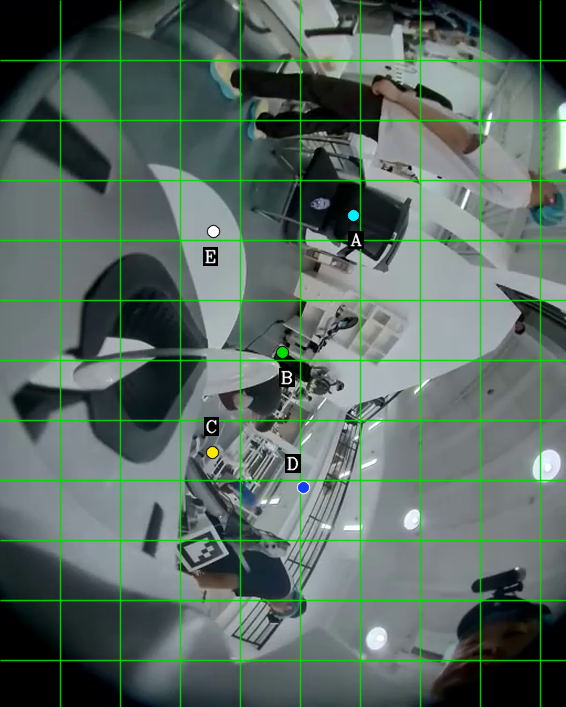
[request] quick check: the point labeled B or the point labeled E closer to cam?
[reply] point labeled E
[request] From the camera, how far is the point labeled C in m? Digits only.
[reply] 2.02
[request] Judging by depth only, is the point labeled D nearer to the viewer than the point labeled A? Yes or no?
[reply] no
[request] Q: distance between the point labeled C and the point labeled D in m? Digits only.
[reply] 3.50
